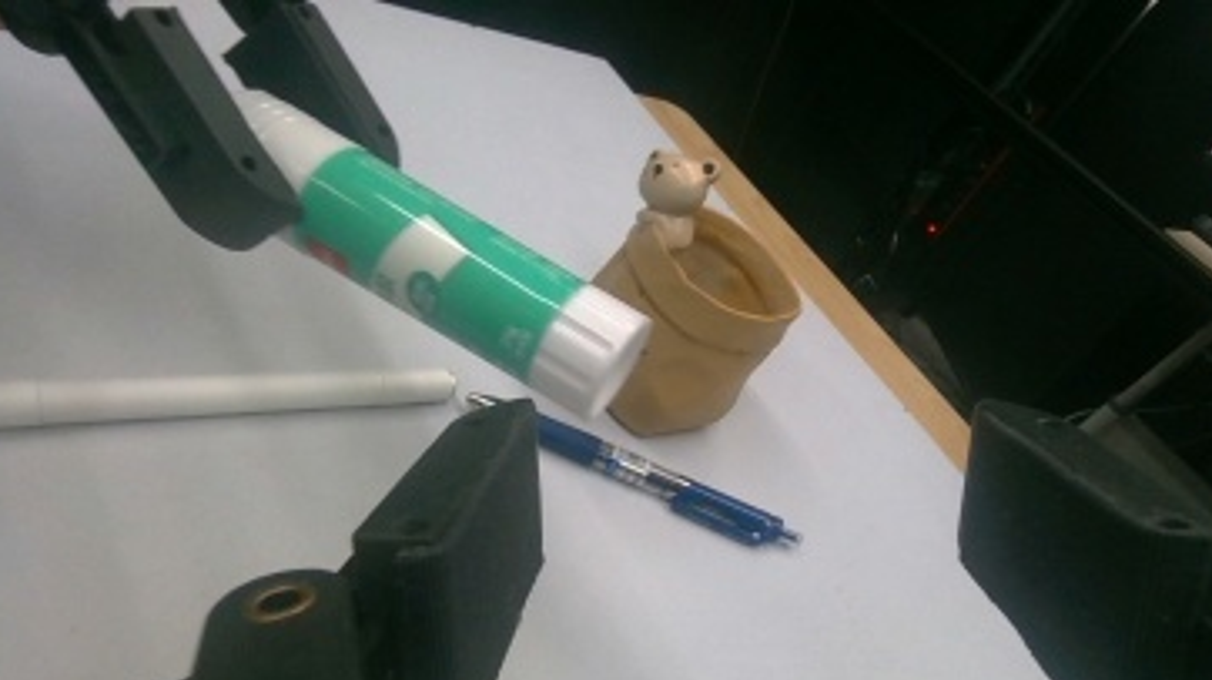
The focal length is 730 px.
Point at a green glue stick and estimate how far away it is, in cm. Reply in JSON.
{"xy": [547, 326], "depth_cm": 13.8}
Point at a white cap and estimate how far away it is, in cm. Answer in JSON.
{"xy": [597, 336], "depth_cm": 13.8}
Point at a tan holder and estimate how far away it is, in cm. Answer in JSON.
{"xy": [724, 336], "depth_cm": 28.0}
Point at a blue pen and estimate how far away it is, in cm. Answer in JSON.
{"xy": [701, 504], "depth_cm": 29.7}
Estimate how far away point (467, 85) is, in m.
0.467
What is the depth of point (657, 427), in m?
0.312
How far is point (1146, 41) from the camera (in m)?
1.714
